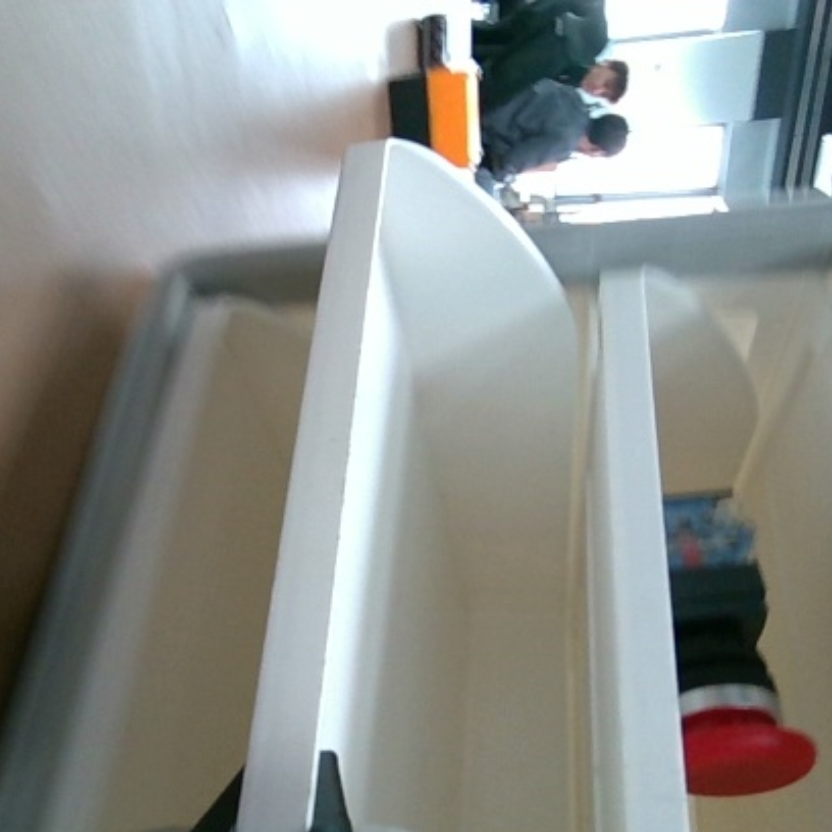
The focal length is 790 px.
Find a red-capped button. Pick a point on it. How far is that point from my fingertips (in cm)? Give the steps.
Where the fingertips would meet: pixel (289, 797), depth ≈ 16.4 cm
Red-capped button: pixel (743, 753), depth ≈ 18.7 cm
Forward = object depth - fingertip depth = 18.7 - 16.4 = 2.3 cm
Right of the fingertips ≈ 10.7 cm
Down from the fingertips ≈ -0.1 cm
Total distance = √(forward² + right² + down²) = √(2.3² + 10.7² + (-0.1)²) = 10.9 cm
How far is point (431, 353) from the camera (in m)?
0.25
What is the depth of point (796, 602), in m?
0.24
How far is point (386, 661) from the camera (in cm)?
22.7
